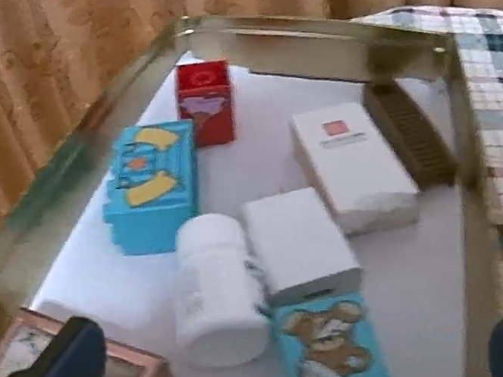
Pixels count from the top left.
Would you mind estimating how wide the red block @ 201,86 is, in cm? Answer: 2.9 cm
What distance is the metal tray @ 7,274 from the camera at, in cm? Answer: 17.0 cm
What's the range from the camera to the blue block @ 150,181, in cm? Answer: 20.4 cm
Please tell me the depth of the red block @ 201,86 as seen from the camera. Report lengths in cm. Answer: 24.8 cm
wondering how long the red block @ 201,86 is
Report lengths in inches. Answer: 1.9 in
